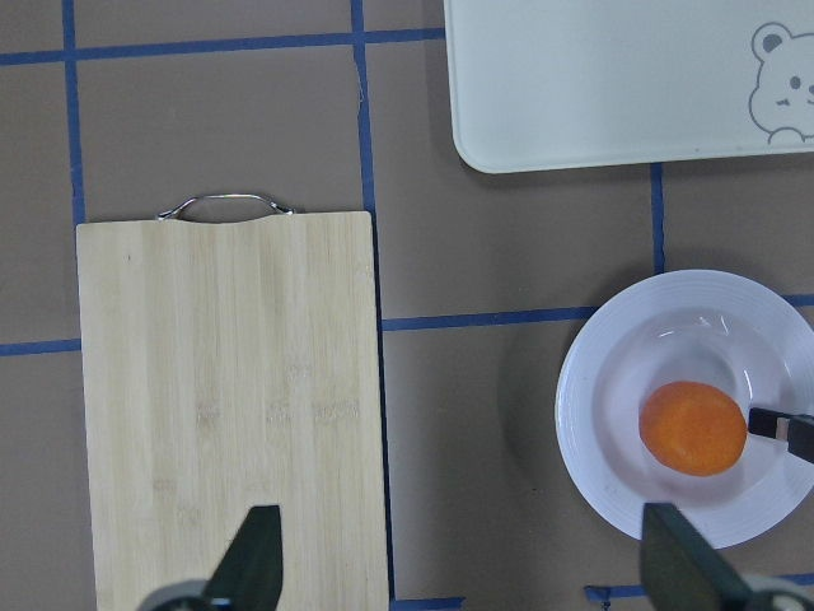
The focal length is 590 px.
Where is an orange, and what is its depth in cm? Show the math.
Location: (691, 423)
Endpoints: (672, 468), (713, 387)
Span in pixels = √((713 − 672)² + (468 − 387)²) = 91 px
Physical span ≈ 6.8 cm
Depth = focal length × physical span / span in pixels = 590 × 6.8 / 91 = 44.1 cm
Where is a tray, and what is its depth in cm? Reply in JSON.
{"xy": [564, 83], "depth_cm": 48.8}
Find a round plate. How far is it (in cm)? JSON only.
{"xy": [702, 325], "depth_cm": 47.7}
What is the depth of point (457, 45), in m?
0.486
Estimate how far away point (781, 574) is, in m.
0.502
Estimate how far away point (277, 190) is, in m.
0.490
